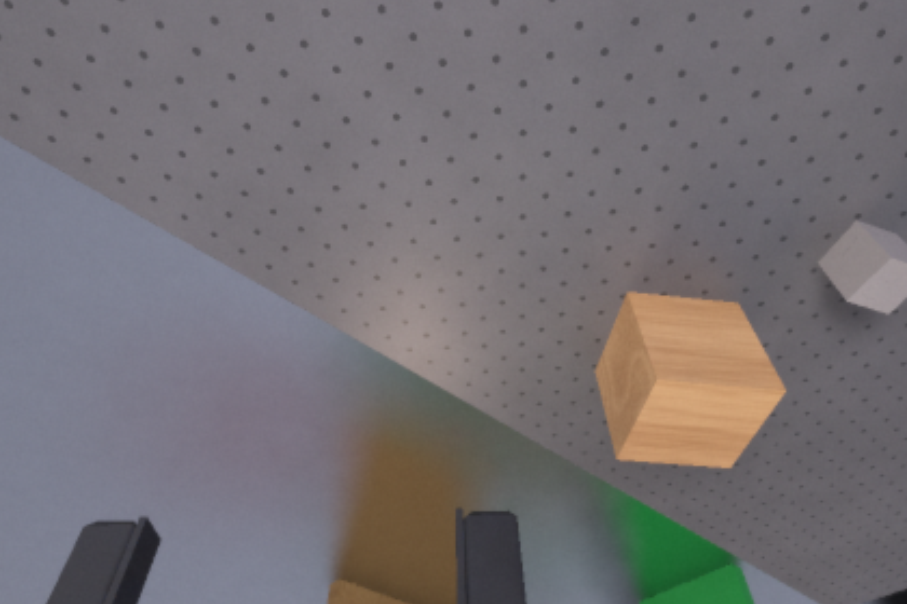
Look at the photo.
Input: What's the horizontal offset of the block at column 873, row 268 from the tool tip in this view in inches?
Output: 7.4 in to the right.
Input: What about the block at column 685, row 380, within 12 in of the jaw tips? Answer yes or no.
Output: Yes
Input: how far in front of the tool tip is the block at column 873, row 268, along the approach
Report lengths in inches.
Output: 4.0 in.
